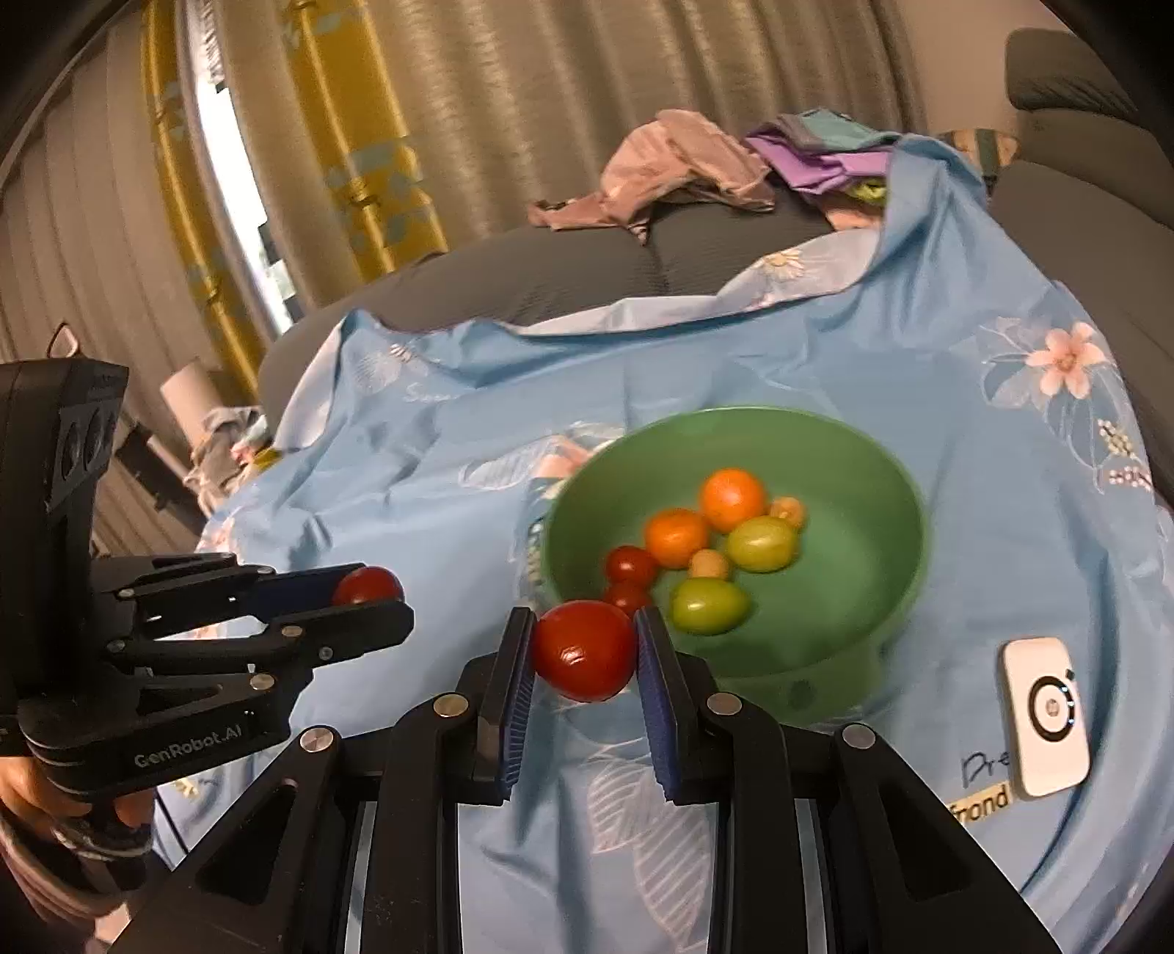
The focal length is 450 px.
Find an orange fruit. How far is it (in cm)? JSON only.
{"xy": [731, 494], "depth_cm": 28.6}
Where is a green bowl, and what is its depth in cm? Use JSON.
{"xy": [845, 591], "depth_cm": 23.7}
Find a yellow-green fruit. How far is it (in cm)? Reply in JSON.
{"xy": [764, 544], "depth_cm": 25.9}
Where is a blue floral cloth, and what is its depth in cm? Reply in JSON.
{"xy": [442, 445], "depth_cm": 51.8}
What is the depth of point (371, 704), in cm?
27.0
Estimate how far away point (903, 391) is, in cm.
38.7
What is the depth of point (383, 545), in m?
0.411
